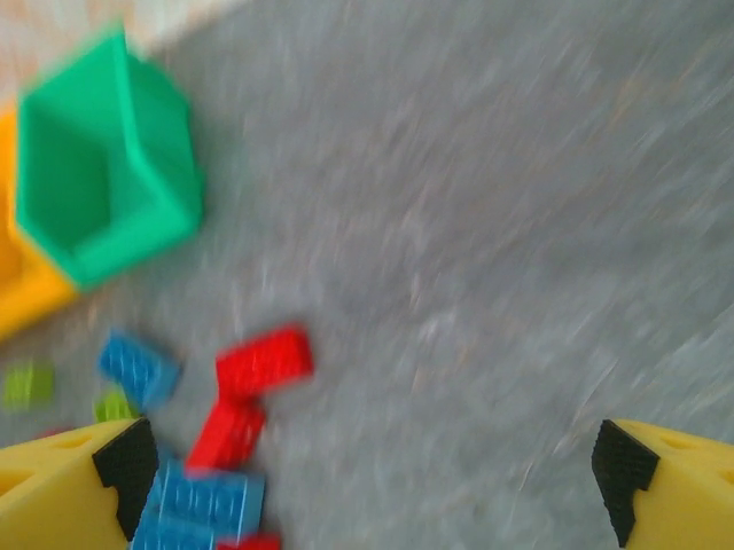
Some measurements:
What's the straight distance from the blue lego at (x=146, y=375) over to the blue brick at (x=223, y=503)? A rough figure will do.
11 cm
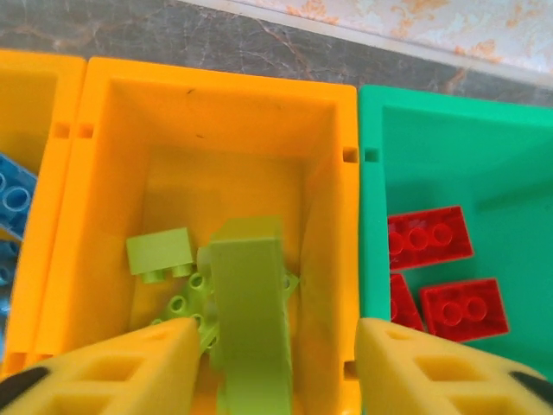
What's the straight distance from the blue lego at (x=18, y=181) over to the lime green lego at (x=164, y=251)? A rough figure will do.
9 cm
